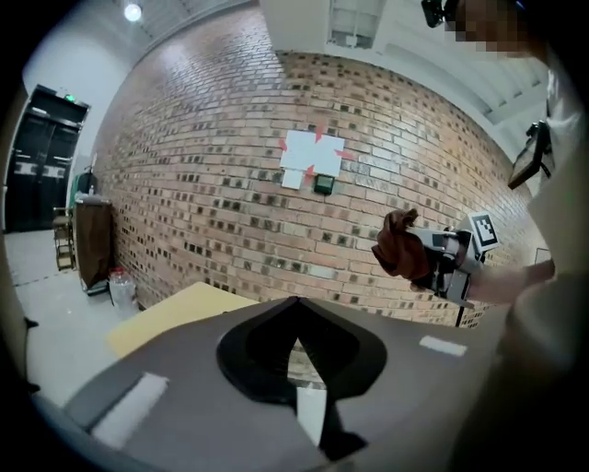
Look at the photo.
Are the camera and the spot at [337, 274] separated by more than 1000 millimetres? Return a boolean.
false
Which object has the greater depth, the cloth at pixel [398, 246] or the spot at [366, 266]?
the spot at [366, 266]
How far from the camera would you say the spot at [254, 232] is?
708 millimetres
